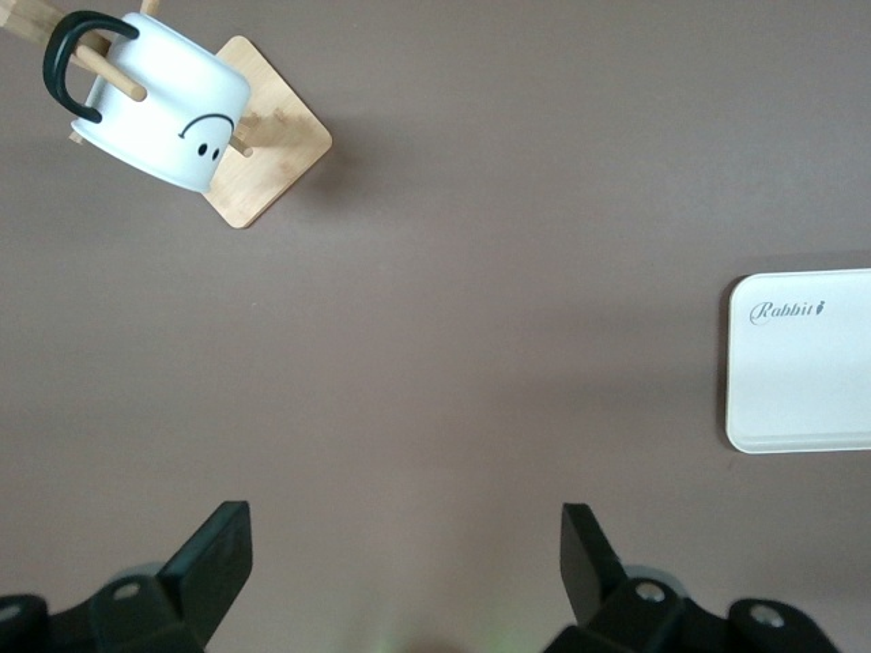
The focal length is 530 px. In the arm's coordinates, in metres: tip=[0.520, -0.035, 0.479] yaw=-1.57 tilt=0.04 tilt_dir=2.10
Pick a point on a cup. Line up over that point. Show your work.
Cup: at (173, 135)
Going straight down, the gripper lands at: (445, 339)
Gap right in the image ≈ -0.172 m
Gap up in the image ≈ 0.175 m
Image right, in the arm's axes = (cos(yaw), sin(yaw)) = (cos(-1.57), sin(-1.57)) = (0.001, -1.000)
Image up, in the arm's axes = (-sin(yaw), cos(yaw)) = (1.000, 0.001)
Move = gap right * image right + gap up * image up = -0.172 * (0.001, -1.000) + 0.175 * (1.000, 0.001) = (0.175, 0.172) m
Goal = tip + move = (0.520, -0.035) + (0.175, 0.172) = (0.695, 0.137) m
Distance to move = sqrt(0.175^2 + 0.172^2) = 0.245 m
Lined up before moving (within 0.02 m)? 0.245 >= 0.02, so no
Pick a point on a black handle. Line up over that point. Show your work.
Black handle: at (74, 23)
Going straight down, the gripper lands at: (445, 339)
Gap right in the image ≈ -0.203 m
Gap up in the image ≈ 0.228 m
Image right, in the arm's axes = (cos(yaw), sin(yaw)) = (cos(-1.57), sin(-1.57)) = (0.001, -1.000)
Image up, in the arm's axes = (-sin(yaw), cos(yaw)) = (1.000, 0.001)
Move = gap right * image right + gap up * image up = -0.203 * (0.001, -1.000) + 0.228 * (1.000, 0.001) = (0.228, 0.203) m
Goal = tip + move = (0.520, -0.035) + (0.228, 0.203) = (0.748, 0.168) m
Distance to move = sqrt(0.228^2 + 0.203^2) = 0.305 m
Lined up before moving (within 0.02 m)? 0.305 >= 0.02, so no
